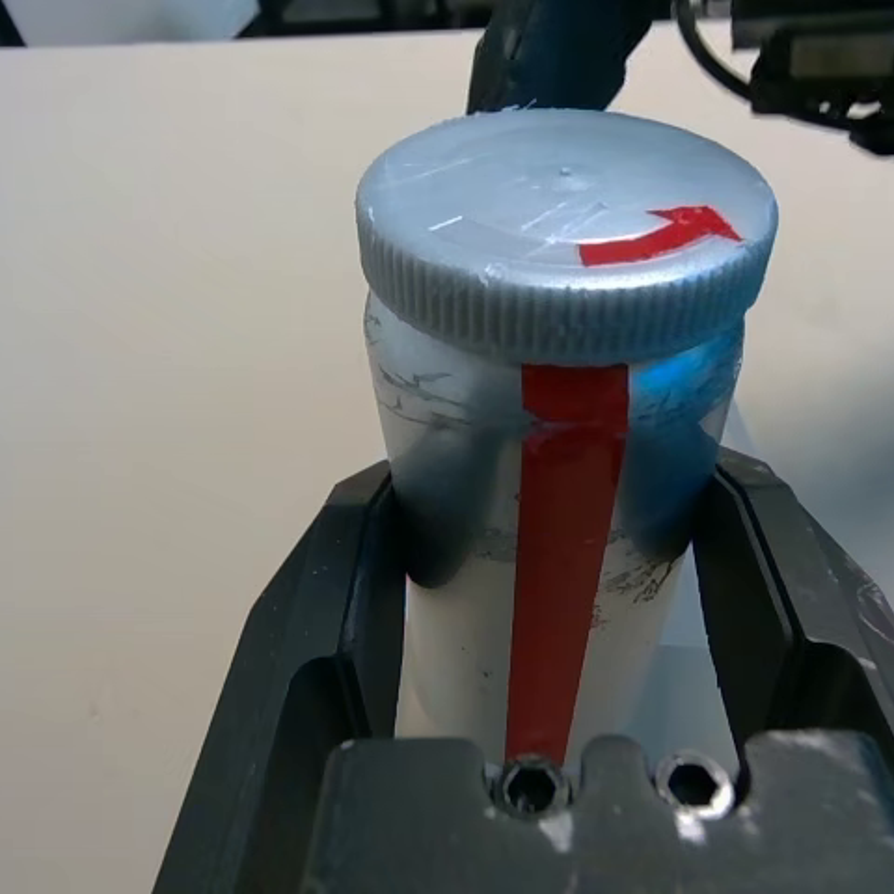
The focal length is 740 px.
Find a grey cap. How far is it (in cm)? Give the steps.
Location: (531, 233)
Edge pixels: (360, 237), (772, 237)
Size in pixels = 772 - 360 = 412 px
True size ≈ 4.8 cm
Distance = focal length · true size / size in pixels = 740 · 4.8 / 412 = 8.6 cm
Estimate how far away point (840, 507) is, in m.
0.263
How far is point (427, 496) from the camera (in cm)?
10.2
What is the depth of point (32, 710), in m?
0.228
